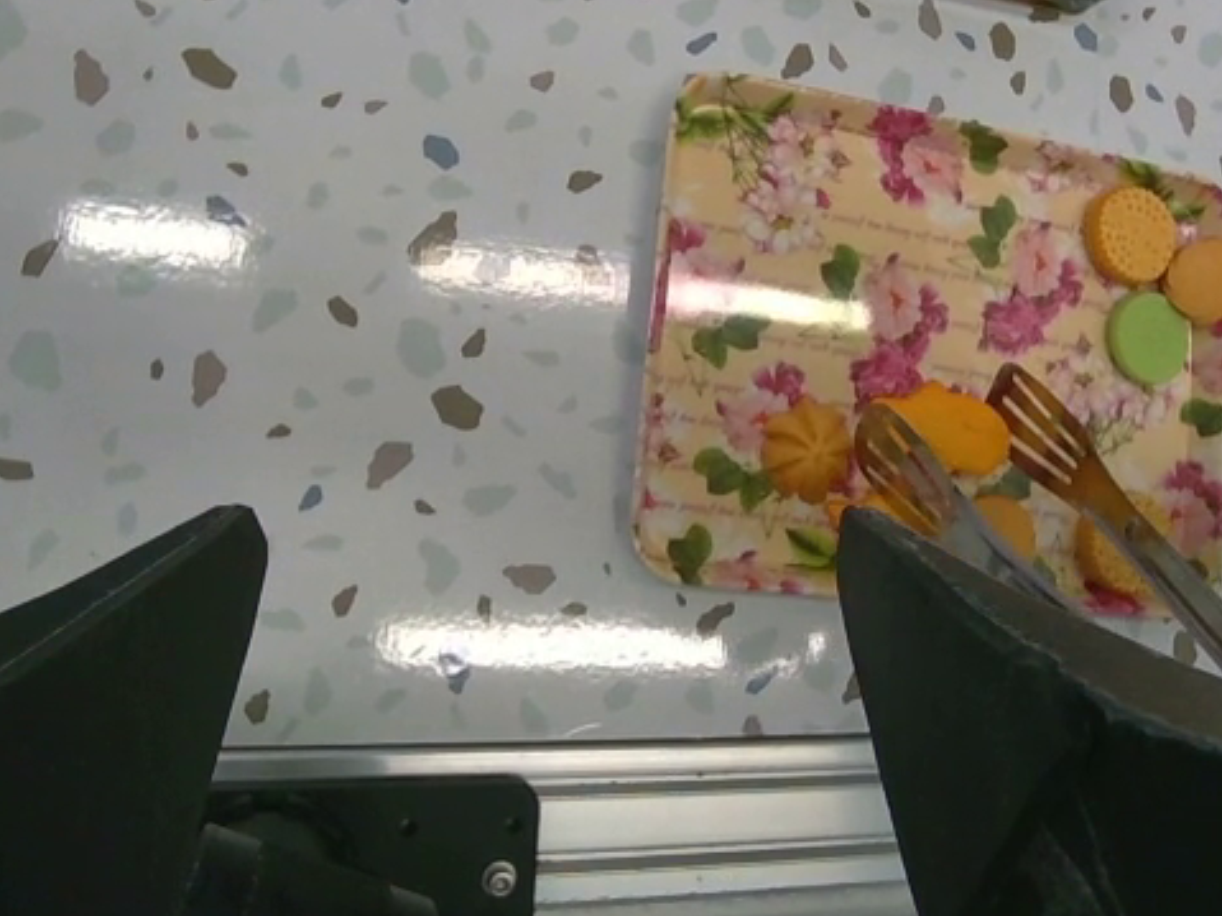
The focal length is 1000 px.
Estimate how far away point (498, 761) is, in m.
0.387
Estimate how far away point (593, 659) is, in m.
0.400
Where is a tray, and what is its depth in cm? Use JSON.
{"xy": [858, 251], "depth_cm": 44.0}
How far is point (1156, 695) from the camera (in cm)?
7.8
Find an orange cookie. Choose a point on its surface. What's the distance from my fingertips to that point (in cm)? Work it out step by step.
Where the fingertips would meet: pixel (545, 524), depth ≈ 14.8 cm
Orange cookie: pixel (1131, 236), depth ≈ 46.8 cm
Ahead = object depth - fingertip depth = 46.8 - 14.8 = 32.0 cm
Right of the fingertips ≈ 26.0 cm
Down from the fingertips ≈ -8.3 cm
Distance = √(ahead² + right² + down²) = √(32.0² + 26.0² + (-8.3)²) = 42.1 cm
